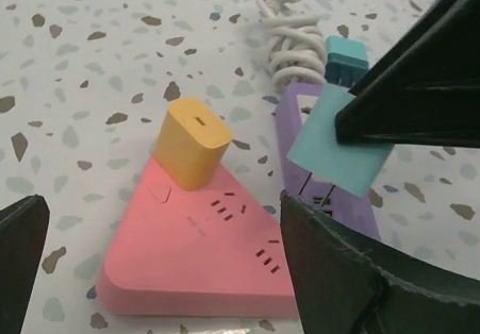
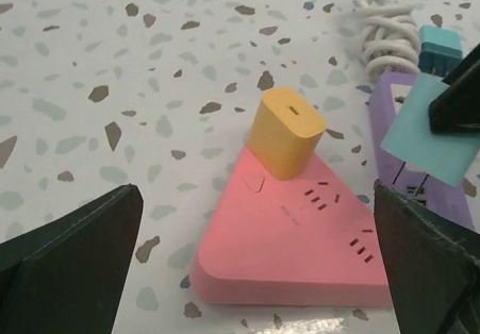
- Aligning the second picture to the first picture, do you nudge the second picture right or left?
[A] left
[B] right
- A
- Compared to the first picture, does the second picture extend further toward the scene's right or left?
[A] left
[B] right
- A
